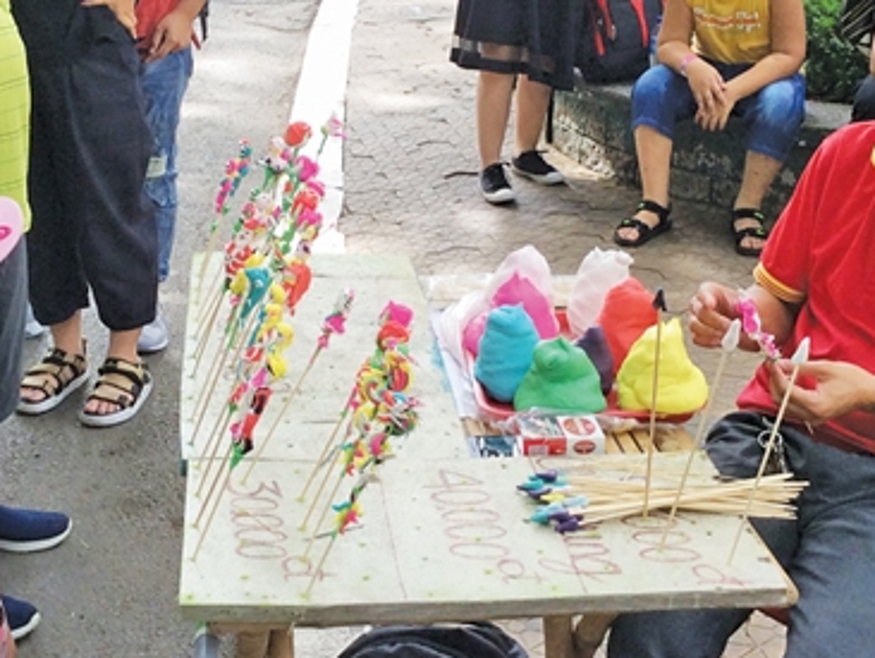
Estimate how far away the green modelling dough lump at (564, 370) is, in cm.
237.5
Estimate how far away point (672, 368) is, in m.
2.391
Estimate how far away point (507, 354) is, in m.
2.420
